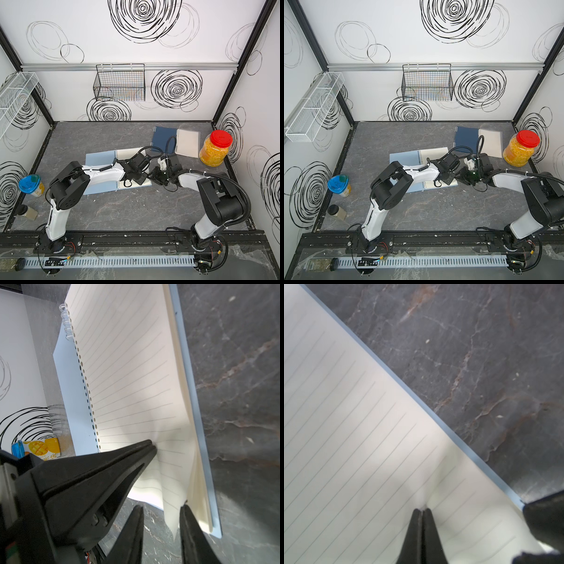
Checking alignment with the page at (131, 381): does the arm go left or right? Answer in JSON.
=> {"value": "left"}
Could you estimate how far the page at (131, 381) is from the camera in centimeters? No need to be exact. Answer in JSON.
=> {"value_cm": 14}
